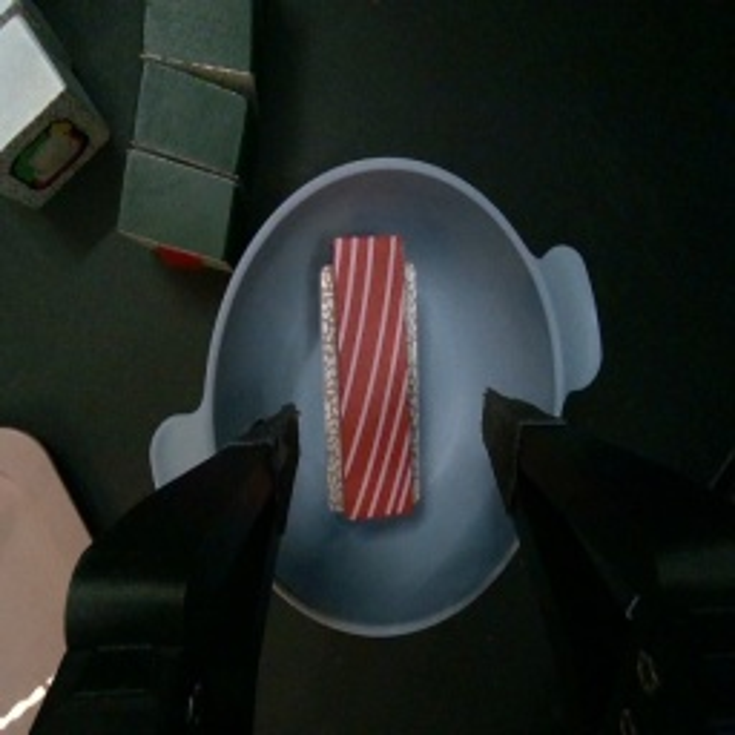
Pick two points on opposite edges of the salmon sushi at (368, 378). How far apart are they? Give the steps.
Physical size ≈ 3.7 cm
Opposite edges: (325, 378), (417, 378)
Apparent size = 417 - 325 = 92 px
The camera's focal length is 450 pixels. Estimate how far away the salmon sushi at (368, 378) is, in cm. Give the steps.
Distance = focal length · physical size / apparent size = 450 · 3.7 / 92 = 18.1 cm
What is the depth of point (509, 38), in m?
0.203
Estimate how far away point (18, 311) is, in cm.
17.5
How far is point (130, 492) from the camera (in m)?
0.183
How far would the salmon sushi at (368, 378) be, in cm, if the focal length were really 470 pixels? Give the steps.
Distance = focal length · physical size / apparent size = 470 · 3.7 / 92 = 18.9 cm
